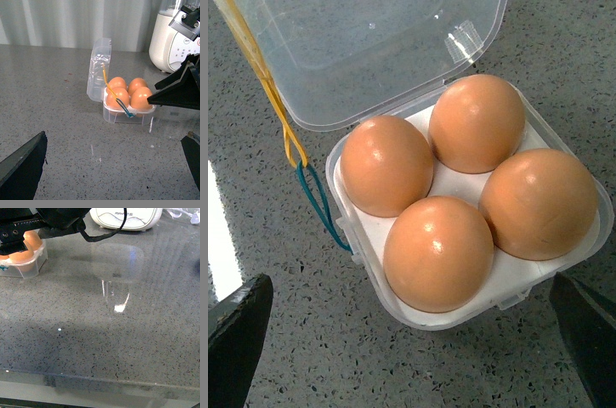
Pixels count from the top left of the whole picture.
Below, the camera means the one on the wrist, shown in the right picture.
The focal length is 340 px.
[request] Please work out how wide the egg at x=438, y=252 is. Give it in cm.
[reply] 4.2 centimetres.
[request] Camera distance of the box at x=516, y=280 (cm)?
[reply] 13.4 centimetres.
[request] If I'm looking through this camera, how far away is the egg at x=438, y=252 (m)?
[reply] 0.118 metres.
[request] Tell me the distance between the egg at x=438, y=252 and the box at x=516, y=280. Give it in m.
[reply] 0.040 metres.
